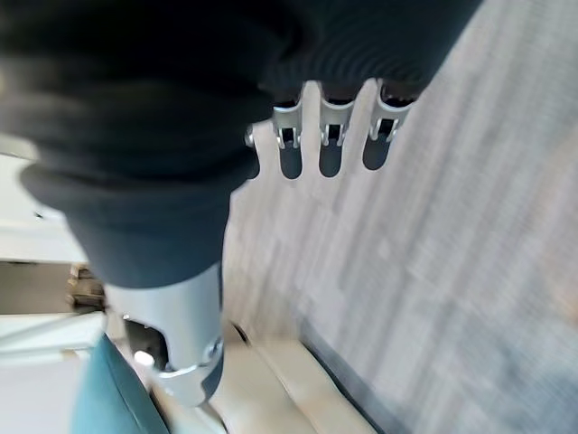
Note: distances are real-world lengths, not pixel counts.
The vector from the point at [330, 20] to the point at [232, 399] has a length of 77.3cm.
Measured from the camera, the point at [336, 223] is 86.6cm away.
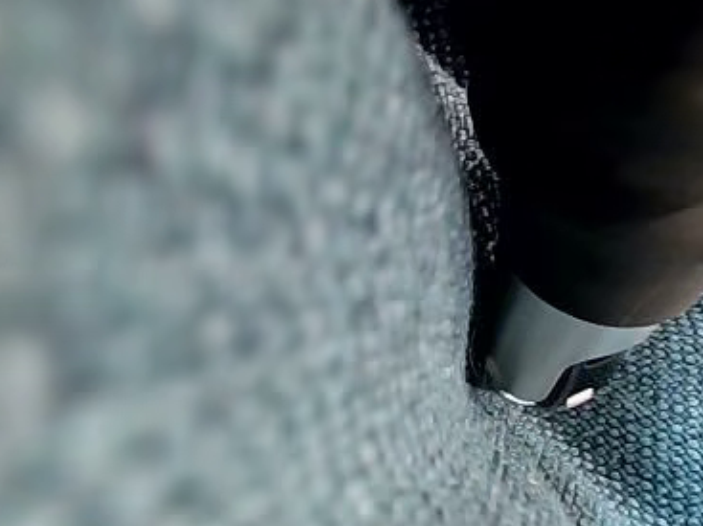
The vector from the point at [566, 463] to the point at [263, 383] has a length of 5.5cm.
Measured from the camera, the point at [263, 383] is 4.9cm away.
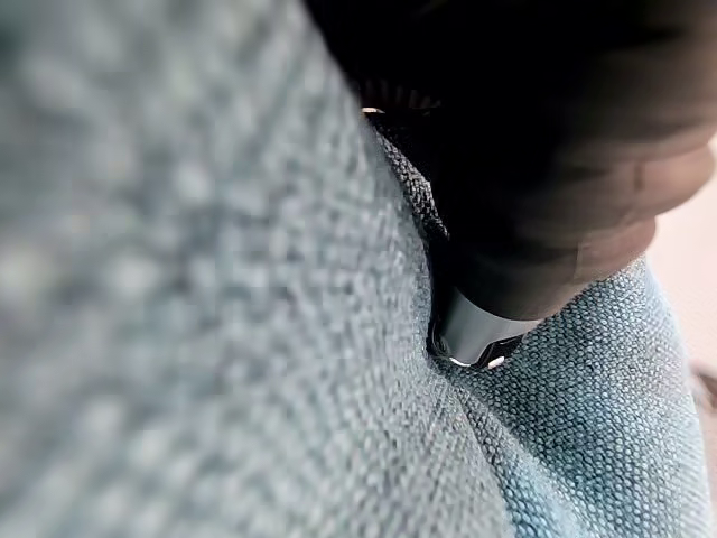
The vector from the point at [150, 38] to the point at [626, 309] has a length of 12.2cm.
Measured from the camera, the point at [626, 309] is 10.2cm away.
